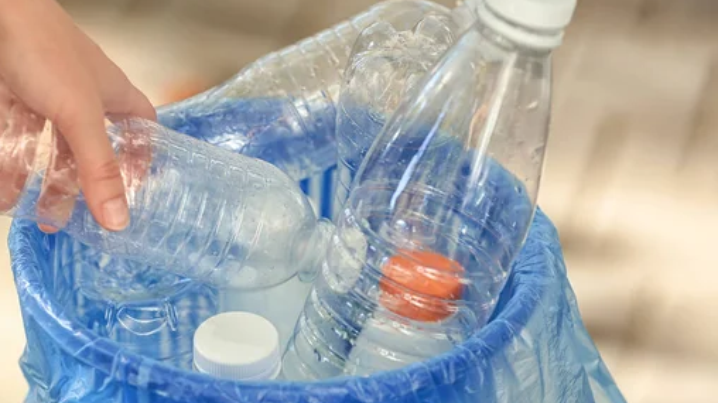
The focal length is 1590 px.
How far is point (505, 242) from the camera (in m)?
0.755
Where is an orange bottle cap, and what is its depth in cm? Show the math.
Position in the image: (420, 284)
Edge pixels: (379, 286), (461, 284)
Apparent span = √((461 − 379)² + (286 − 284)²) = 82 px
True span ≈ 3.8 cm
Distance from the camera = focal length × true span / apparent span = 1590 × 3.8 / 82 = 73.7 cm
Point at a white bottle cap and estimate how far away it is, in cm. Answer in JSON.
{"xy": [527, 0], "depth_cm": 63.7}
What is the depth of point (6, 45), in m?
0.678
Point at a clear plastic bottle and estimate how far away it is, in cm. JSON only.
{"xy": [441, 194], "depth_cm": 77.0}
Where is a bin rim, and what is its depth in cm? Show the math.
Position in the image: (284, 393)
Edge pixels: (55, 342), (518, 334)
Apparent span = √((518 − 55)² + (342 − 334)²) = 463 px
True span ≈ 19.6 cm
Distance from the camera = focal length × true span / apparent span = 1590 × 19.6 / 463 = 67.3 cm
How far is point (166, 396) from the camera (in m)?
0.670
